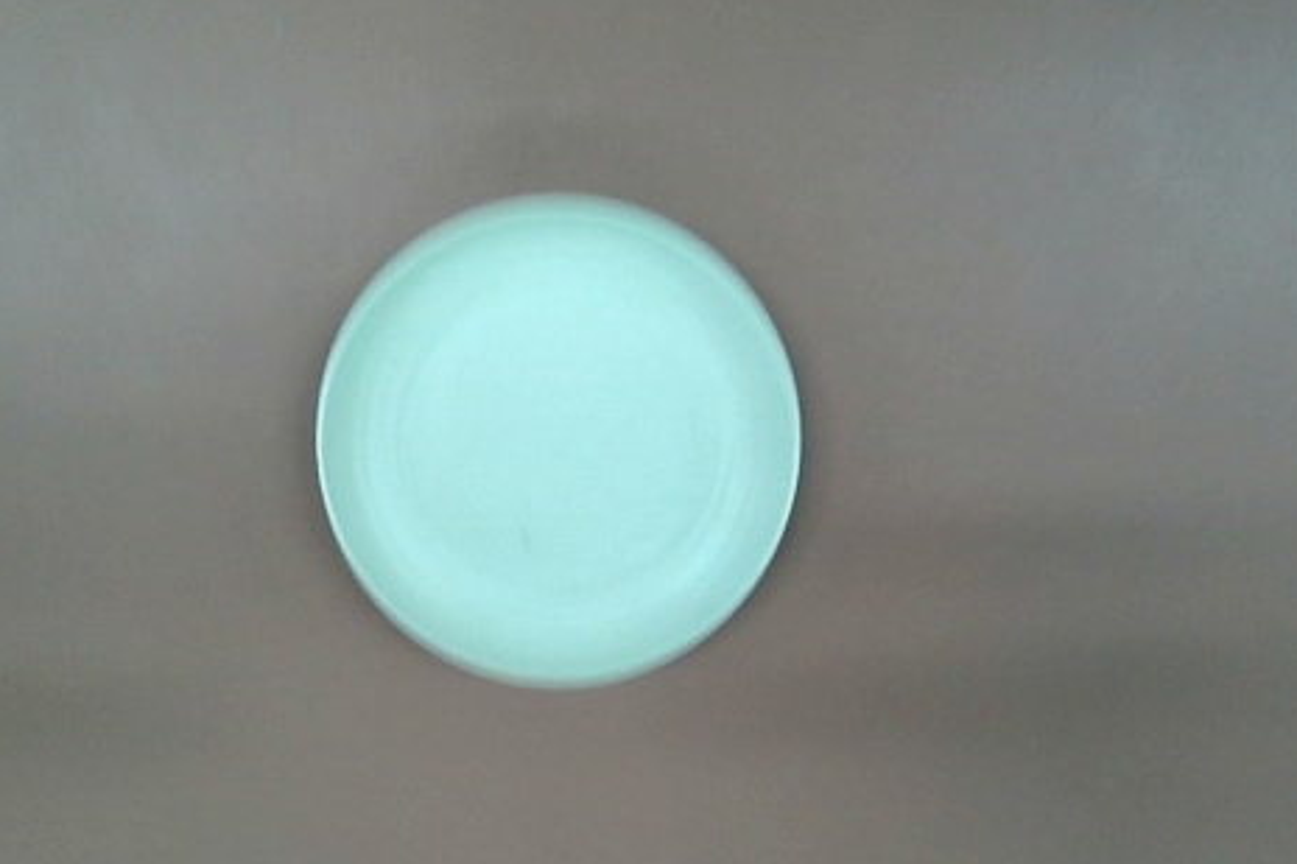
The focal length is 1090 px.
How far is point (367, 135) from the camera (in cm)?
49.9
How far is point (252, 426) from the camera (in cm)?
52.6
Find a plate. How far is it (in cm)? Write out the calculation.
Pixel: (560, 412)
Endpoints: (559, 197), (559, 686)
Size in pixels = 686 − 197 = 489 px
Actual size ≈ 22.9 cm
Depth = focal length × actual size / size in pixels = 1090 × 22.9 / 489 = 51.0 cm
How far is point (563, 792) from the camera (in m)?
0.553
